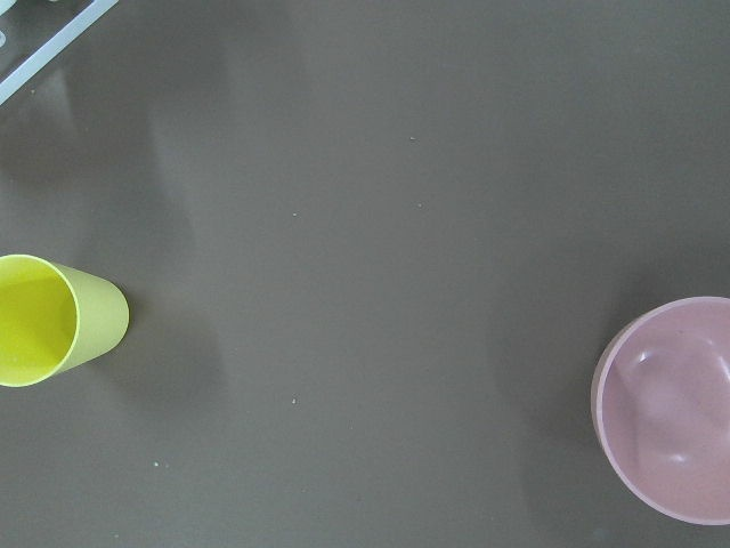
- Please determine how far apart point (615, 521) and point (463, 361) are. (Unit: cm) Reply in plain English.
- The actual distance between point (615, 521) and point (463, 361) is close to 15.0 cm.
- Please determine how far apart point (285, 80) and point (34, 285) are. (Unit: cm) Reply in plain English.
- The actual distance between point (285, 80) and point (34, 285) is close to 21.8 cm.
- Please determine how far apart point (633, 338) and point (566, 392) are. (Unit: cm) Reply in plain English.
- The actual distance between point (633, 338) and point (566, 392) is close to 5.8 cm.
